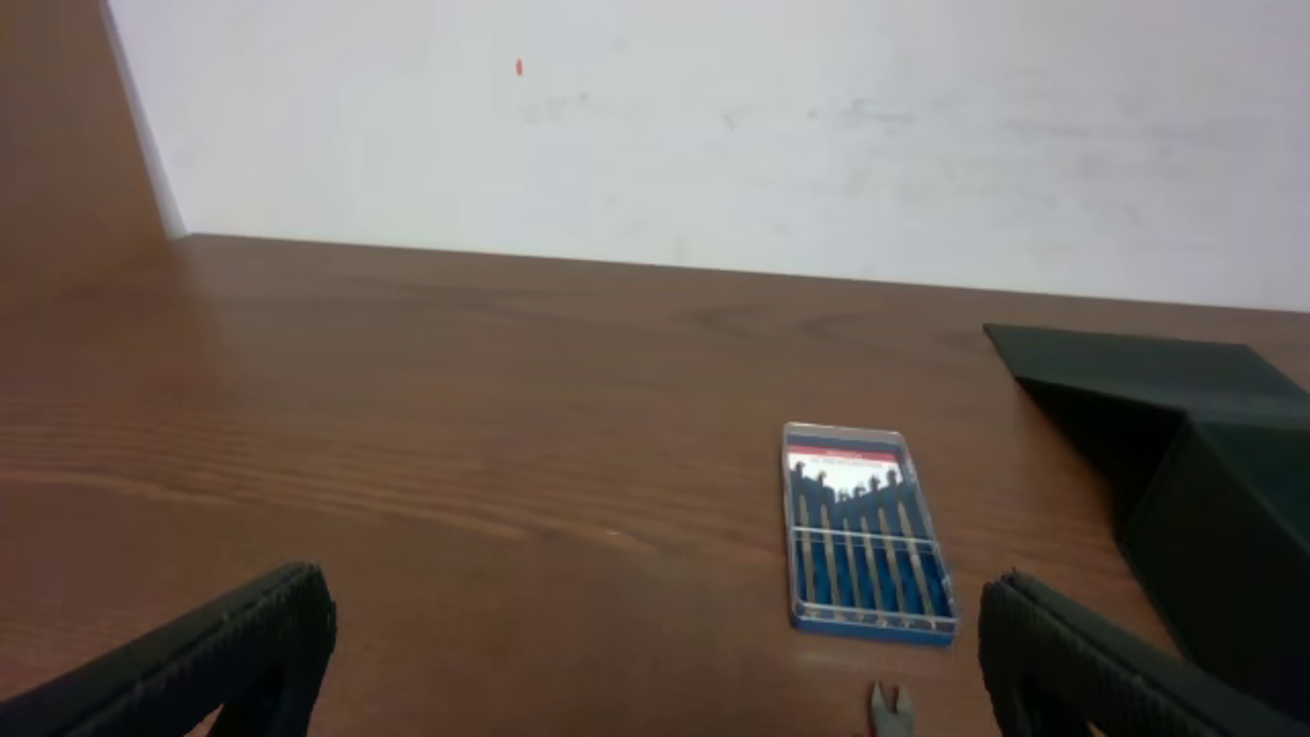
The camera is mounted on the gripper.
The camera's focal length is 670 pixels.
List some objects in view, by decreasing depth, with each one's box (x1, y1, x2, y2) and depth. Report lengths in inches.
blue screwdriver set case: [782, 424, 960, 647]; 12.1 in
black box: [987, 326, 1310, 721]; 10.8 in

